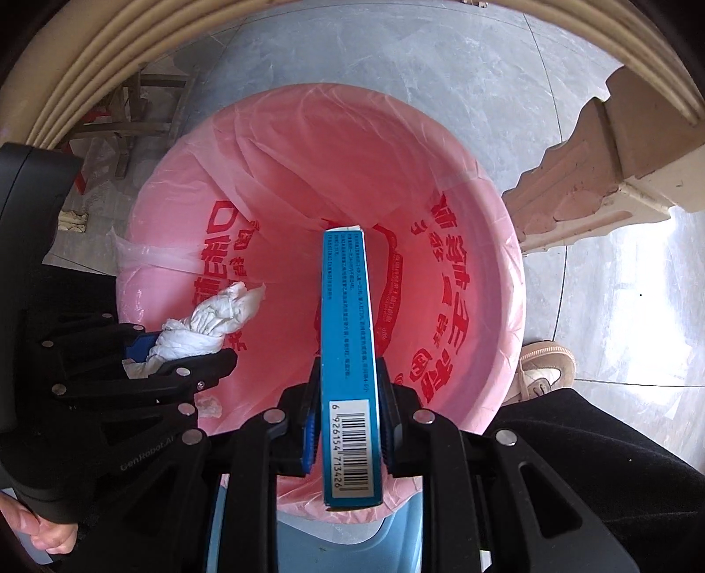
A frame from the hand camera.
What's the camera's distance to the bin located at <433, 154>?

Somewhere near 11.2 centimetres.

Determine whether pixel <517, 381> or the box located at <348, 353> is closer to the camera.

The box located at <348, 353>, I think.

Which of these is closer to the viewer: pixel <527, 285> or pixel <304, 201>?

Looks like pixel <304, 201>.

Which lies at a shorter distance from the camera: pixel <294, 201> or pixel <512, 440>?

pixel <512, 440>

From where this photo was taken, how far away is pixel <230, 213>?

It's 22.2 centimetres away.

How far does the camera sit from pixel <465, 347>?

It's roughly 14.1 centimetres from the lens.

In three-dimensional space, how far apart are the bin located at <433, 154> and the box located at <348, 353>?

Straight line: 9.9 centimetres.

